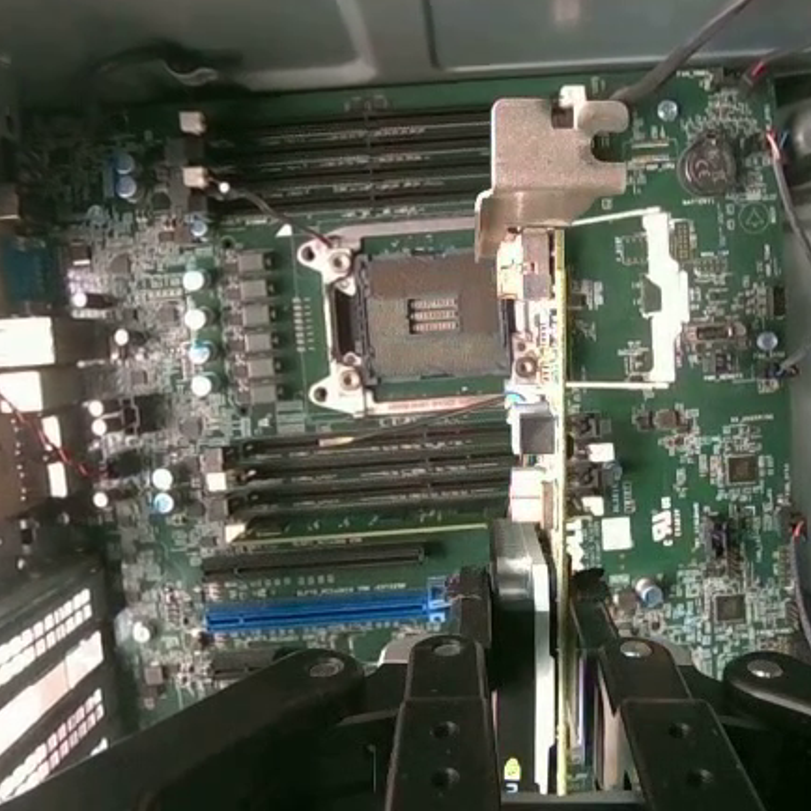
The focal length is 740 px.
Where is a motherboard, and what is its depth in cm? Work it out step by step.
Location: (326, 393)
Edges: (79, 421), (777, 357)
Span in the image = √((777 − 79)² + (421 − 357)²) = 701 px
Physical span ≈ 28.3 cm
Depth = focal length × physical span / span in the image = 740 × 28.3 / 701 = 29.9 cm
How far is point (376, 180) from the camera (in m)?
0.291
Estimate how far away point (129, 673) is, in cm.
30.4
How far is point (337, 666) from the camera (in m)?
0.100
